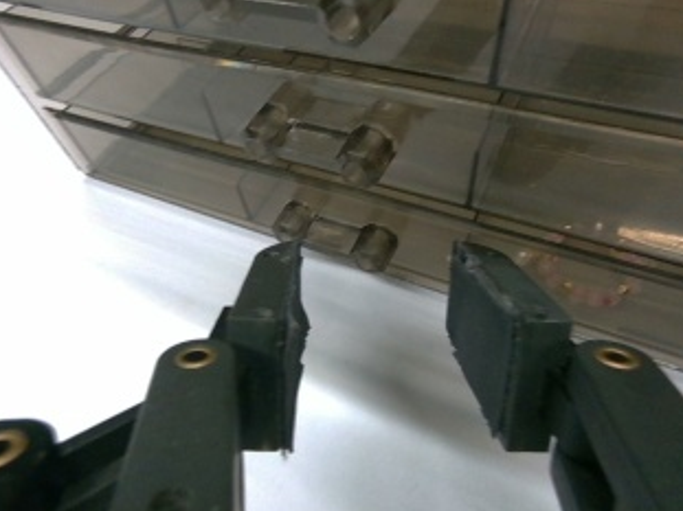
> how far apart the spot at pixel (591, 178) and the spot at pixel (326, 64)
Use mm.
about 57mm
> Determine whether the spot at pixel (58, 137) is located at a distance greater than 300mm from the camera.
no
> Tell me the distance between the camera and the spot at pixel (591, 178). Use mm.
about 91mm
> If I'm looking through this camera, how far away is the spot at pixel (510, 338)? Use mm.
about 72mm
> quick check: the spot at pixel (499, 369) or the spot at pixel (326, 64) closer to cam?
the spot at pixel (499, 369)
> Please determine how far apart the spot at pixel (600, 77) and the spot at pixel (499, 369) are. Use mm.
about 50mm
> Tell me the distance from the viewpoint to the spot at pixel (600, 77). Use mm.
about 77mm
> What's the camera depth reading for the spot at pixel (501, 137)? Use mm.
about 93mm
